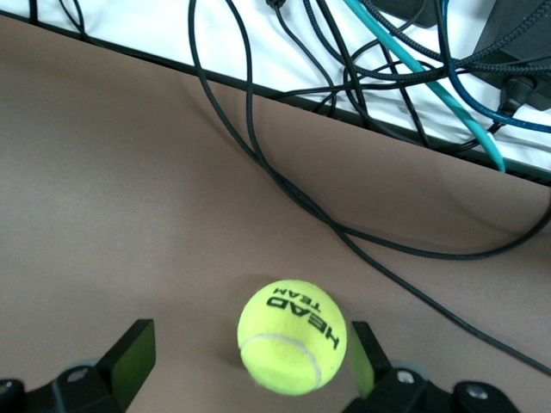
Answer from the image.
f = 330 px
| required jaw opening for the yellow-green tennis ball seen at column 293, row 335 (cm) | 6 |
